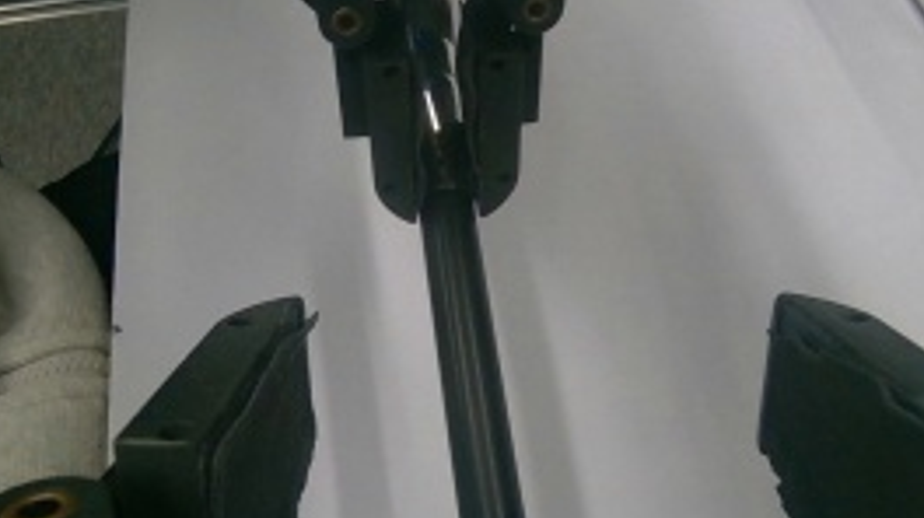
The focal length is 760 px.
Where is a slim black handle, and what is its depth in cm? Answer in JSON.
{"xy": [484, 470], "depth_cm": 13.4}
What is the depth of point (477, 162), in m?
0.156
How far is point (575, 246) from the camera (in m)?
0.232
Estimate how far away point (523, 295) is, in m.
0.224
